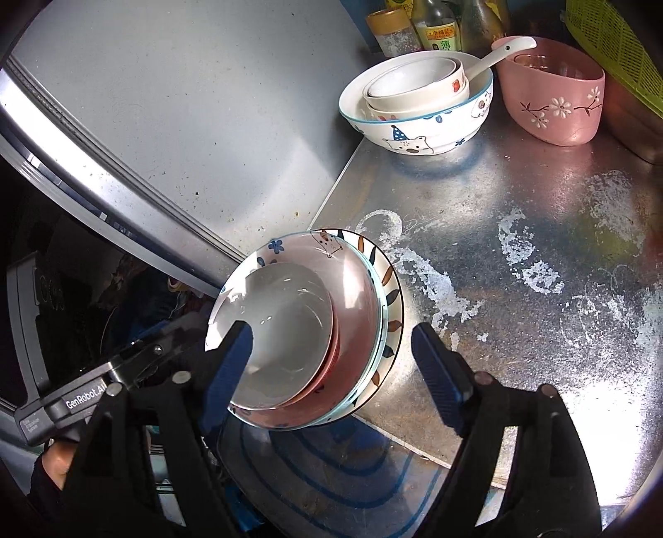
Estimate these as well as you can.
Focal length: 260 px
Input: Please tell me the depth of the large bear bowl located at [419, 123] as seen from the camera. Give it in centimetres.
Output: About 20 cm.
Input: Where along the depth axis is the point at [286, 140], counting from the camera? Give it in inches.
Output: About 13 in.
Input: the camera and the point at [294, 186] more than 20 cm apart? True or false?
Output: True.
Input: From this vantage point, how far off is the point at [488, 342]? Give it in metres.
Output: About 0.17 m.
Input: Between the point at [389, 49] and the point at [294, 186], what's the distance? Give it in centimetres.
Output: About 27 cm.
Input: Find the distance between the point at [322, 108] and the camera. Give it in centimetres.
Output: About 36 cm.
